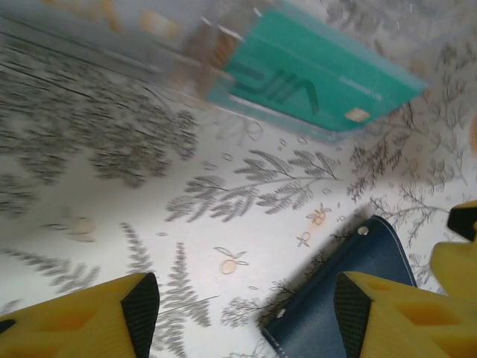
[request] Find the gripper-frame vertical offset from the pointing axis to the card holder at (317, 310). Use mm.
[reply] down by 70
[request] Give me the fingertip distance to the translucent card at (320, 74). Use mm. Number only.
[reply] 89
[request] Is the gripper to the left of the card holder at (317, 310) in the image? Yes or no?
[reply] yes
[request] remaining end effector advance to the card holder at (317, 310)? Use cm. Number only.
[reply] 4.8
